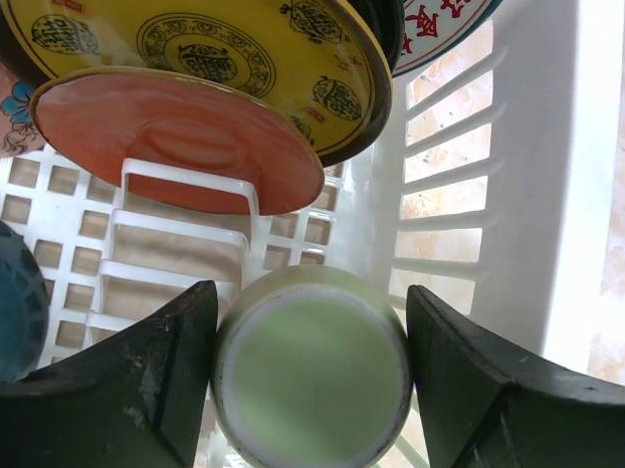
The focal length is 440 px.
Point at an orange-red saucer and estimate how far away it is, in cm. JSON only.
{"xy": [168, 136], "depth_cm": 17.2}
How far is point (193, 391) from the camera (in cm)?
11.4
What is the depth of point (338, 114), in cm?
18.9
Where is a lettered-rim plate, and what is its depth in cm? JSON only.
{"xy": [430, 19], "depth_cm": 17.4}
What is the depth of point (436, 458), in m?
0.11
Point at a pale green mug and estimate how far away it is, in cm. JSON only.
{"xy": [313, 373], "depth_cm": 12.6}
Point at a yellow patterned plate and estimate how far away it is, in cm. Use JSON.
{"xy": [259, 50], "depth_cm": 15.9}
